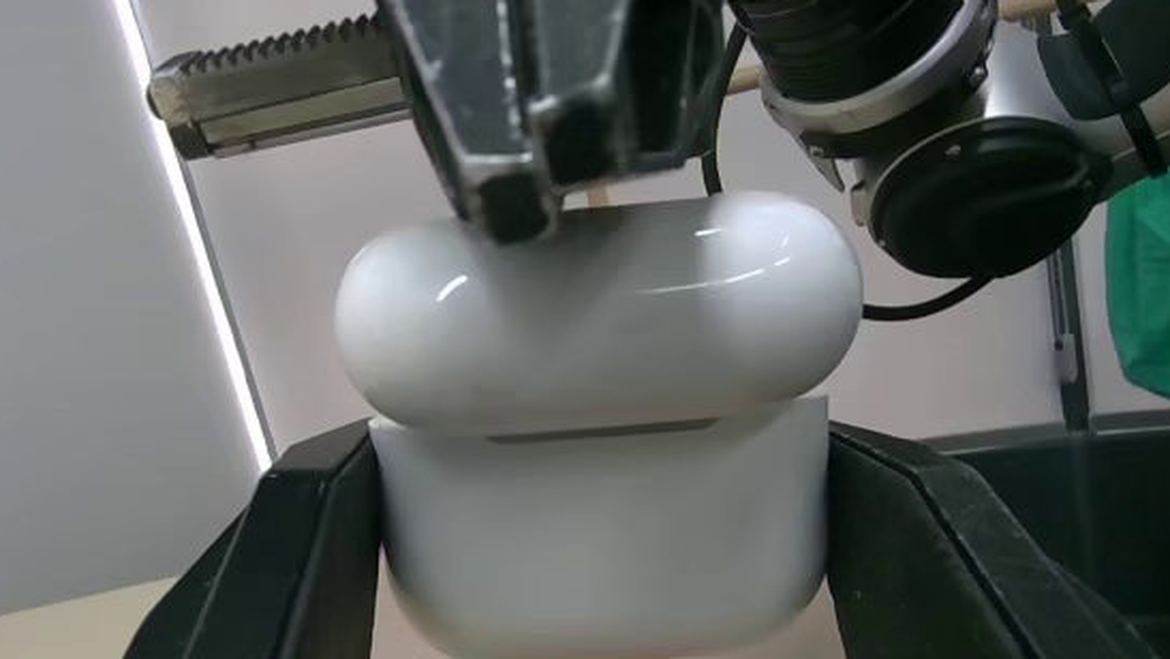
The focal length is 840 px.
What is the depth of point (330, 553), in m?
0.074
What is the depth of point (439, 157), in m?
0.061
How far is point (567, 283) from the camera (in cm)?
7.6
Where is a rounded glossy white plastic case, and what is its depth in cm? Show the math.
Location: (604, 446)
Edge pixels: (380, 454), (825, 414)
Size in the image = sqrt((825 - 380)**2 + (454 - 414)**2) = 447 px
Physical size ~ 4.7 cm
Distance = focal length * physical size / size in the image = 840 * 4.7 / 447 = 8.8 cm
